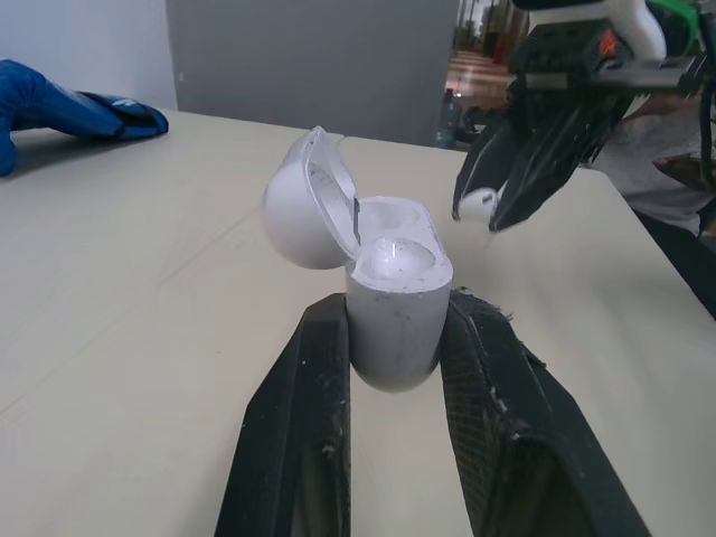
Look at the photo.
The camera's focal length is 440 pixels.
Camera distance of point (531, 167), in cm?
18.3
Please estimate how far point (338, 396) lies from point (687, 78). Use cm.
20.3
Tell me how far it is between point (531, 167) and point (698, 317). Use cm.
23.5
What's the z-distance of point (687, 78) from the camera, in cm?
17.9
Point (338, 396) is how far from the camera, in cm?
6.4
how far between point (235, 233) and point (629, 374)
Use cm.
30.2
how far away is point (629, 374) from the camera in this shot
Use cm.
26.1
Camera distance of point (499, 425), in cm?
6.0
